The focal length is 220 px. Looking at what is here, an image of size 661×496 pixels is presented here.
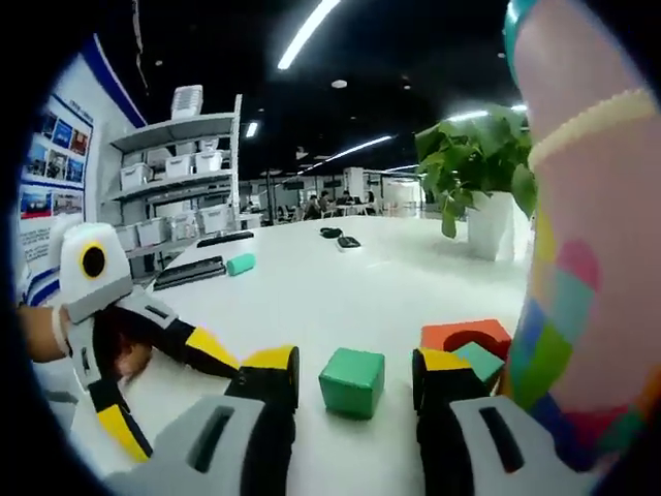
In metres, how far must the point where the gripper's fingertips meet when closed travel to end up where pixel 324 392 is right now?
0.042

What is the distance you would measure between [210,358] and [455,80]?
11.899 ft

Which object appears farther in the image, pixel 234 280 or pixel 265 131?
pixel 265 131

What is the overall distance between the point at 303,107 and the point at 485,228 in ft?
12.770

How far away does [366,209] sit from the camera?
19.026ft

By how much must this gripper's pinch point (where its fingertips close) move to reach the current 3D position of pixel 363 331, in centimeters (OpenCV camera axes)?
(0.1, 1.5, 5.8)

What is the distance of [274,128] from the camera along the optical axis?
12.363 feet

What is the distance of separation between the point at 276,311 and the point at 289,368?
15.5 cm

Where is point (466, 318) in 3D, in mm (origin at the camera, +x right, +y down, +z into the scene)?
(114, 65, 183)

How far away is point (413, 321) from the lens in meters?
0.193

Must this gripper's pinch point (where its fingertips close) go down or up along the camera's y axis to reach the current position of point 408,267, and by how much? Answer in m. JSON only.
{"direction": "up", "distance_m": 0.031}

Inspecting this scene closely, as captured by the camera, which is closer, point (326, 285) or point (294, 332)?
point (294, 332)

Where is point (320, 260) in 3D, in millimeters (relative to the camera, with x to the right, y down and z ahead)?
(-55, 17, 427)

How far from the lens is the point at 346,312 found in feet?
0.731

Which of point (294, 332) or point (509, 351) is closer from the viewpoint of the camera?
point (509, 351)

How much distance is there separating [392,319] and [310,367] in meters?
0.094

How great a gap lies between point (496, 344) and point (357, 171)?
5.933m

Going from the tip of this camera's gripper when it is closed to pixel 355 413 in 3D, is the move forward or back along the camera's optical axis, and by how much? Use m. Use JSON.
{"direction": "back", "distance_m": 0.031}

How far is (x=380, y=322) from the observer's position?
0.198 meters

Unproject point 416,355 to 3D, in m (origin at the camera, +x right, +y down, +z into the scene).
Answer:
(0.035, 0.053, 0.099)

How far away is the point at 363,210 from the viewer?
583.4cm

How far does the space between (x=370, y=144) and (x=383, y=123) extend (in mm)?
1194

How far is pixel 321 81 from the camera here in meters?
2.386

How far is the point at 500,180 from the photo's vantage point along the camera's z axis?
0.281m

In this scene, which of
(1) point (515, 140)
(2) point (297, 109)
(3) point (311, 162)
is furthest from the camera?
(3) point (311, 162)

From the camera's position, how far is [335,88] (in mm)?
2607

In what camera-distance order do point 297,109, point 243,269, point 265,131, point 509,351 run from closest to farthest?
point 509,351
point 243,269
point 297,109
point 265,131
